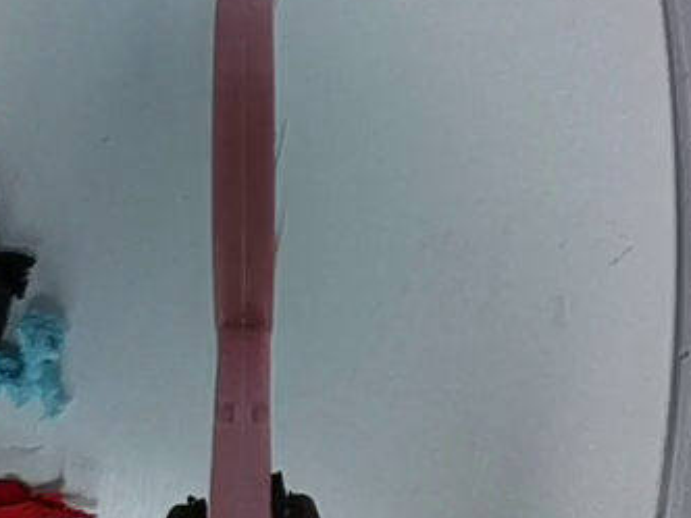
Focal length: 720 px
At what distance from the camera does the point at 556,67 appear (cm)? Depth: 43.3 centimetres.
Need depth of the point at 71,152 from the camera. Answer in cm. Around 34.4 centimetres.
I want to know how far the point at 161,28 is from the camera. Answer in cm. Somewhere near 36.3 centimetres.
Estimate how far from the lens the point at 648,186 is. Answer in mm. I'd say 445 millimetres.
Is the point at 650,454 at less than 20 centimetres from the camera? no
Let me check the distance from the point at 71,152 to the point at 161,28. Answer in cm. Somewhere around 8.5 centimetres.
